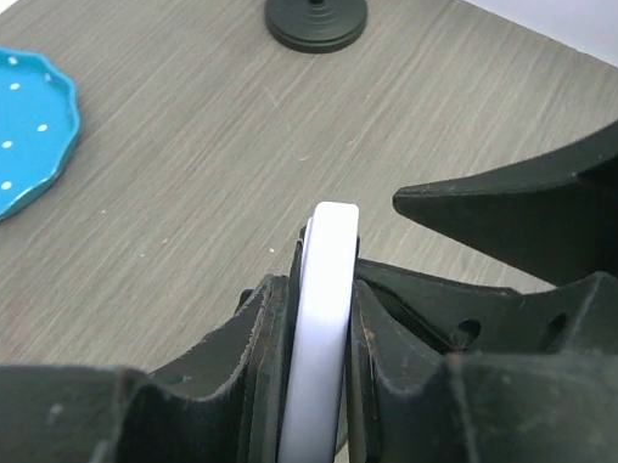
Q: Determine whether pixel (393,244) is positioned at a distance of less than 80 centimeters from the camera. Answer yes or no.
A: Yes.
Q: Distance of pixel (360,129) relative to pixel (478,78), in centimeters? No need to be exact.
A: 14 centimeters.
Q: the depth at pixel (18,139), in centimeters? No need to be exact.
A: 44 centimeters.
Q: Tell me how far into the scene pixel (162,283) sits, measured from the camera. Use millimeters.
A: 392 millimeters.
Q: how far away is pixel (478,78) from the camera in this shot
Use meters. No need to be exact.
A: 0.48 meters.
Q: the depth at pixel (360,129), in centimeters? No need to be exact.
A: 46 centimeters.
